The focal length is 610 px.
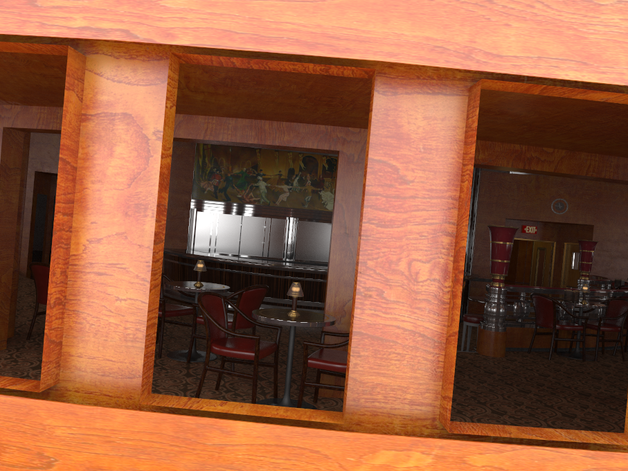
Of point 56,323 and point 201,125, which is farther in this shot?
point 201,125

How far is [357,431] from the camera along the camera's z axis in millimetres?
2650

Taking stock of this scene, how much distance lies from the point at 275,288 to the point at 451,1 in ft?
31.9

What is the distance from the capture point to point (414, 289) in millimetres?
2648

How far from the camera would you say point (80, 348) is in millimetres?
2678

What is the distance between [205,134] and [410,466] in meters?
3.47

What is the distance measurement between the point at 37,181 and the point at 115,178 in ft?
36.6

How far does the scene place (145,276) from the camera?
2.66 m

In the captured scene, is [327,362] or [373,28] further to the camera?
[327,362]

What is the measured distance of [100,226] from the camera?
2.67 metres

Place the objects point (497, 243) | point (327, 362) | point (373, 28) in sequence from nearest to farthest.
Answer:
point (373, 28) < point (327, 362) < point (497, 243)

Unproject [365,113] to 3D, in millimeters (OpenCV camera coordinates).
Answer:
(371, -880, 4454)

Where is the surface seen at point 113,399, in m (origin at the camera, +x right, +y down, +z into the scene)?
(-0.87, 0.72, 2.67)

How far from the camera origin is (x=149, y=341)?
256cm

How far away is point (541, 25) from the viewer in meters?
2.44

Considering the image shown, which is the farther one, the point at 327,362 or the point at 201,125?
the point at 201,125

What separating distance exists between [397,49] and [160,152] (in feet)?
3.55

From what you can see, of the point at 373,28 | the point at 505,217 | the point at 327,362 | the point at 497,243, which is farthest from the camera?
the point at 505,217

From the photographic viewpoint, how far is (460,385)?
5.98m

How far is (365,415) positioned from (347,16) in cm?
166

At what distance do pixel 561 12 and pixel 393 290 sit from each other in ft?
4.27

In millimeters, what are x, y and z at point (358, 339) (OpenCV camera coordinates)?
(190, 448, 2645)

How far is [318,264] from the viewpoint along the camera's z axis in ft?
47.4
